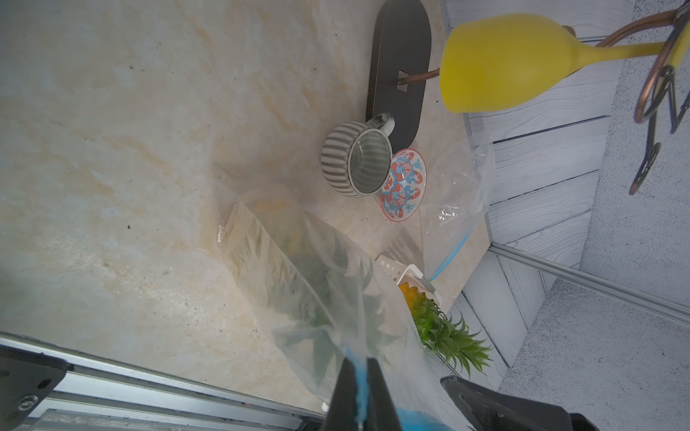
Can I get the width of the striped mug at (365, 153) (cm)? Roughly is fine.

About 11 cm

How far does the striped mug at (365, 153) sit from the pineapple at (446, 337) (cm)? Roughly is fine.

About 34 cm

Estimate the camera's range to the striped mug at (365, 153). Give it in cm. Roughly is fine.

About 36 cm

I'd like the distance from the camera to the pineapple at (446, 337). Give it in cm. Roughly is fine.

About 45 cm

